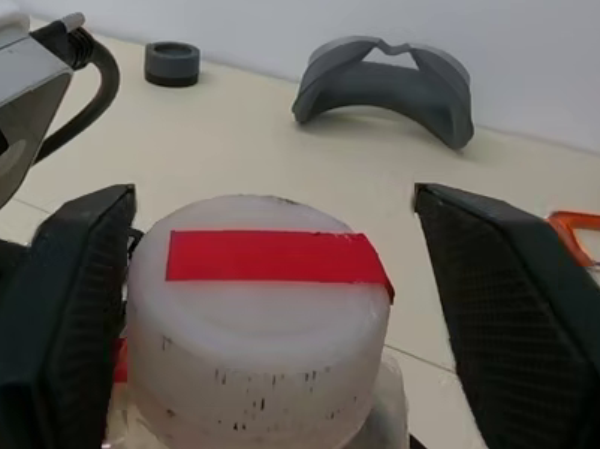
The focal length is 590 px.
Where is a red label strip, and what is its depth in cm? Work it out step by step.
Location: (317, 258)
Opposite edges: (170, 249), (381, 267)
Span in pixels = √((381 - 170)² + (267 - 249)²) = 212 px
Actual span ≈ 3.4 cm
Distance = focal length · actual span / span in pixels = 590 · 3.4 / 212 = 9.5 cm
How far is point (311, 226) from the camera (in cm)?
10.1
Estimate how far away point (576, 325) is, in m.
0.062
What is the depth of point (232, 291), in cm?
8.7
